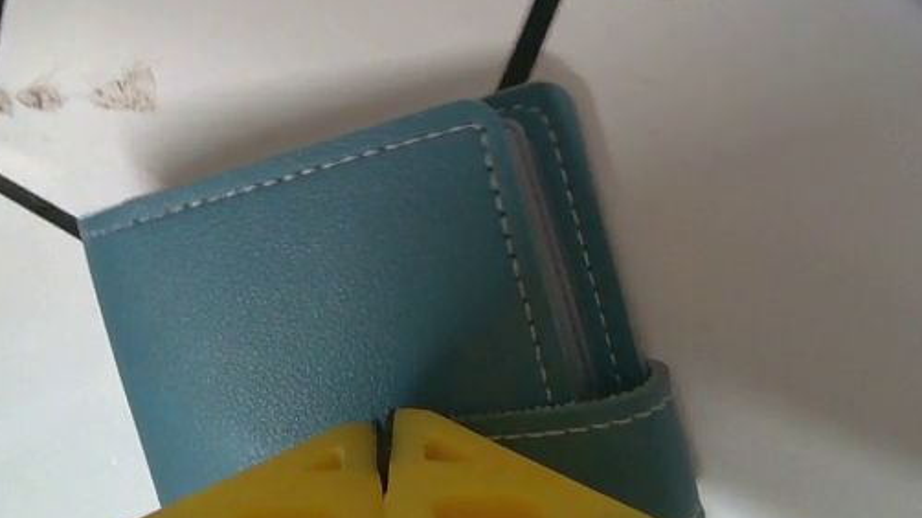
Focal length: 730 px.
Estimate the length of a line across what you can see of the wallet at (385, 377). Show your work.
True size ≈ 7.7 cm
Edge pixels: (143, 451), (622, 305)
Size in the image = sqrt((622 - 143)^2 + (451 - 305)^2) = 501 px
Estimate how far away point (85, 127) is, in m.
0.137
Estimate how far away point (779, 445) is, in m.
0.099
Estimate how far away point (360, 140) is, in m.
0.099
